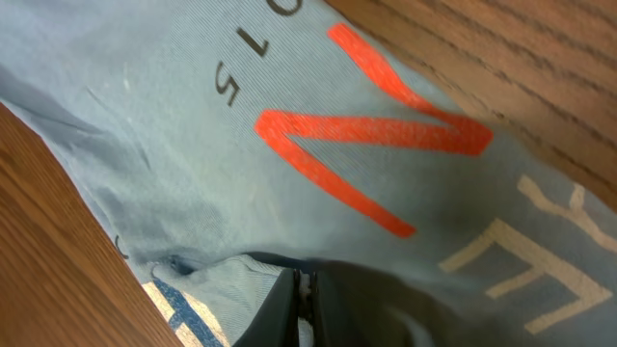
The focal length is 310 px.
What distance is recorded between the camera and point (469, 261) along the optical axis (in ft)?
0.263

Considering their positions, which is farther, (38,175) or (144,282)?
(38,175)

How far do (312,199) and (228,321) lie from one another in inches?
3.20

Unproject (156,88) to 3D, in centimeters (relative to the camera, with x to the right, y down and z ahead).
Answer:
(-6.1, -3.4, 12.7)

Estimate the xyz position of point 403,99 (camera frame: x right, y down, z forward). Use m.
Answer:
(0.027, -0.020, 0.085)

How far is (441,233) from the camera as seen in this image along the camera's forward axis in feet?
0.265

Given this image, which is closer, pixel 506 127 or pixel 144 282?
pixel 506 127

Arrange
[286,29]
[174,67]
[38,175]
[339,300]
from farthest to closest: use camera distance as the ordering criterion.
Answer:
[38,175] → [174,67] → [286,29] → [339,300]

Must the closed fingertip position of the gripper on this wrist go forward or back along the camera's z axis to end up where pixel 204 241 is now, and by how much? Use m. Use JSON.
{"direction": "forward", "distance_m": 0.041}

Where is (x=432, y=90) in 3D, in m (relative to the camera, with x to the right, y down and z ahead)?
(0.035, -0.023, 0.086)

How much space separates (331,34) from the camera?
0.090 metres

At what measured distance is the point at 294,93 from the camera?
0.300 feet

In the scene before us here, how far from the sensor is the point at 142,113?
5.47 inches

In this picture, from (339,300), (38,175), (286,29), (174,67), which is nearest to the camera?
(339,300)

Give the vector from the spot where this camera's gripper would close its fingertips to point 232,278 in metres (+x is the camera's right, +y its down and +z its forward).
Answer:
(-0.029, 0.008, 0.033)

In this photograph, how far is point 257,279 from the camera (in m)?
0.121

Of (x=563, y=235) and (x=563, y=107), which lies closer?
(x=563, y=235)

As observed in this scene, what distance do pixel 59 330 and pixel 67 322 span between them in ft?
0.034

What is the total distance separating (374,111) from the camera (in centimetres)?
8.5

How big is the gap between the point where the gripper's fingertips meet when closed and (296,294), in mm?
14

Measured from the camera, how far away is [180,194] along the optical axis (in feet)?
0.457

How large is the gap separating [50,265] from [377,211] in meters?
0.224

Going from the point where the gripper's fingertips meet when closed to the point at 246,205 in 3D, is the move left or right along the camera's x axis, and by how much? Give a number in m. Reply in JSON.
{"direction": "left", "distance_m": 0.022}

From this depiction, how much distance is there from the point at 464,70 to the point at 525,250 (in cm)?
6.3

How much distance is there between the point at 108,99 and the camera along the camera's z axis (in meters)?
0.149

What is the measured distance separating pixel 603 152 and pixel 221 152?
12.3cm

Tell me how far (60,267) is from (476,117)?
24.7cm
